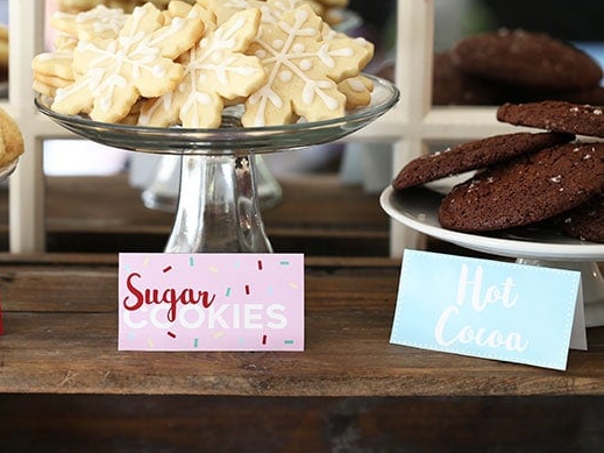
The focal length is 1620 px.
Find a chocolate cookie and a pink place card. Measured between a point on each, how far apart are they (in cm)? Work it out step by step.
Chocolate cookie: at (474, 155), depth ≈ 87.3 cm
Pink place card: at (211, 302), depth ≈ 84.7 cm
Gap across the image ≈ 16.2 cm
Depth gap = 87.3 - 84.7 = 2.6 cm
Straight-line distance = √(gap across the image² + depth gap²) = √(16.2² + 2.6²) = 16.4 cm
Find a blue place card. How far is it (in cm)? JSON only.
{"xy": [488, 308], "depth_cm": 84.5}
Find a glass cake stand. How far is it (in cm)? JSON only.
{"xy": [220, 167], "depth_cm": 91.8}
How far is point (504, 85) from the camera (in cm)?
117.2
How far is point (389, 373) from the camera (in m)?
0.836
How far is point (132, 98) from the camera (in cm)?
83.3
